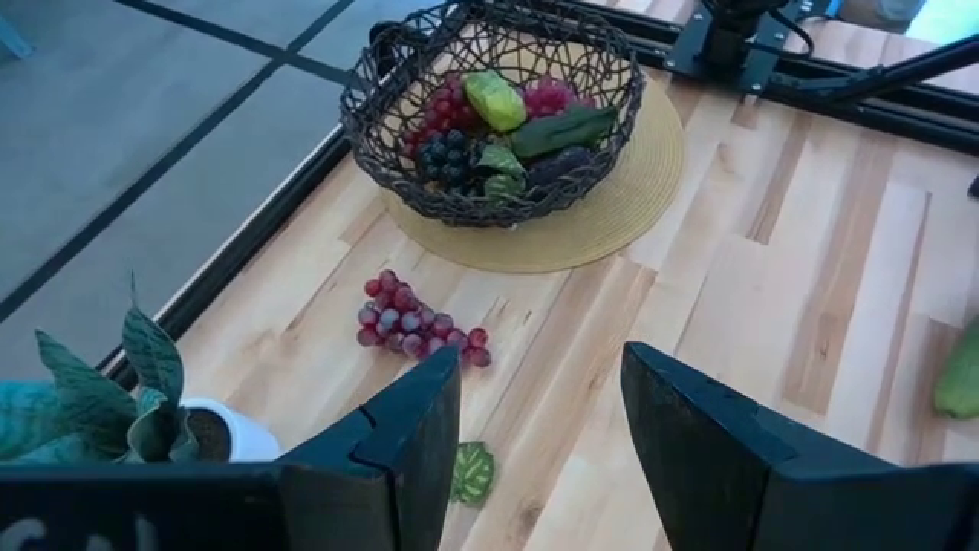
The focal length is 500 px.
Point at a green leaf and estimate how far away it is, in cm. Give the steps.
Position in the image: (474, 469)
Edge pixels: (467, 504), (479, 443)
Size in the image = √((479 − 467)² + (504 − 443)²) = 62 px
True size ≈ 4.9 cm
Depth = focal length × true size / size in the image = 500 × 4.9 / 62 = 39.5 cm
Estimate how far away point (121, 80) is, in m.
2.10
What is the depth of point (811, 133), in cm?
57.7
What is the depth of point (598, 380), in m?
0.45
